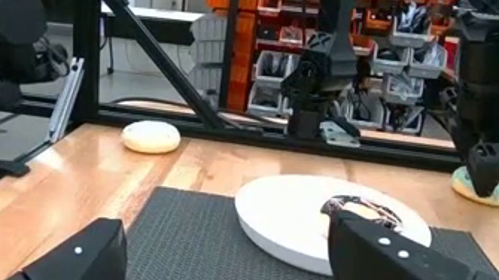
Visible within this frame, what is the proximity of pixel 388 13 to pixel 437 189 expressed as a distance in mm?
2005

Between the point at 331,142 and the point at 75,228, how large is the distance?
17.03 inches

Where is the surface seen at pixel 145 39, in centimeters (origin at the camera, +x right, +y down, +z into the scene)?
(-16.1, -15.4, 73.2)

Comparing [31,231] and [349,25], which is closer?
[31,231]

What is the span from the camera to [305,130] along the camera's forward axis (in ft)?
2.52

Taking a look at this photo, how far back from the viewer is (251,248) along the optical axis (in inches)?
18.53

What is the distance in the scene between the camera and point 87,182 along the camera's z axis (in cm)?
56.2

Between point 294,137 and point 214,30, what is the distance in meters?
2.14

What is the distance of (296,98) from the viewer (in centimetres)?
76.0

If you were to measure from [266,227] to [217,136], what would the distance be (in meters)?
0.31

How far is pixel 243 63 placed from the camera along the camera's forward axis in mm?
2713

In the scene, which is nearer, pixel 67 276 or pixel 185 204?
pixel 67 276

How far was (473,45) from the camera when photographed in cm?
57.8

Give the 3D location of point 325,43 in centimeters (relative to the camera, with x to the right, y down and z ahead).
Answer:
(10.4, -13.6, 71.2)

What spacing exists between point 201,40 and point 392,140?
2.15 meters

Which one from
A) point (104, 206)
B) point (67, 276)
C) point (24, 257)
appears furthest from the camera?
point (104, 206)

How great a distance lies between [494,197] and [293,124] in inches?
11.22

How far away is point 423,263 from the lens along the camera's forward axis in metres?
0.08

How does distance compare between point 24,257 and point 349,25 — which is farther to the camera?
point 349,25

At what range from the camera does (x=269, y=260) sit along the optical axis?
0.45 meters

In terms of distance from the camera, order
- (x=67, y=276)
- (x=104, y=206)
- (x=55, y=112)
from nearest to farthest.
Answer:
(x=67, y=276) < (x=104, y=206) < (x=55, y=112)

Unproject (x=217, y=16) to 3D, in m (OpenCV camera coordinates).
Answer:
(-0.188, -0.701, 2.794)

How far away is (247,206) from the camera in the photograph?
517mm
